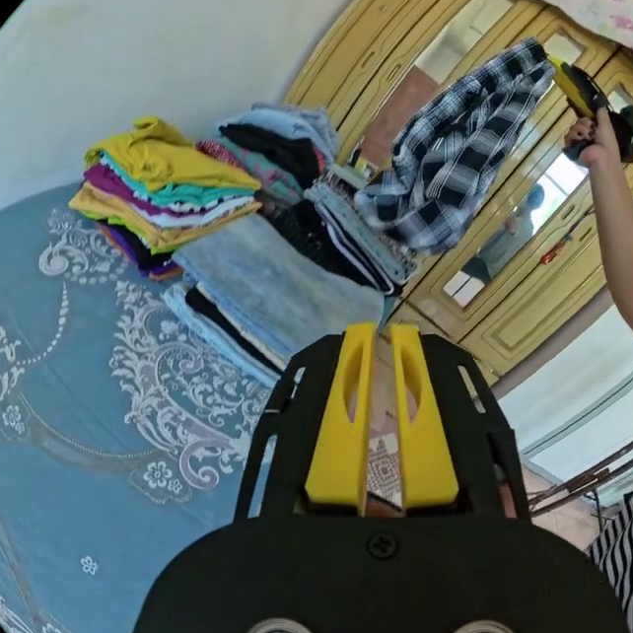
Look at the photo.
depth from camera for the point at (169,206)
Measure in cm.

about 47.3 cm

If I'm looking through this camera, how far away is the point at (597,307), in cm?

about 87.9 cm

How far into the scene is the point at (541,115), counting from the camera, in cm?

about 68.8 cm

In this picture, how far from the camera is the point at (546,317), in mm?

about 1094 mm

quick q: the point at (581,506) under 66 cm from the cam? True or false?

false

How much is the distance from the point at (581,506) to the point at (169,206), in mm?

about 3885 mm

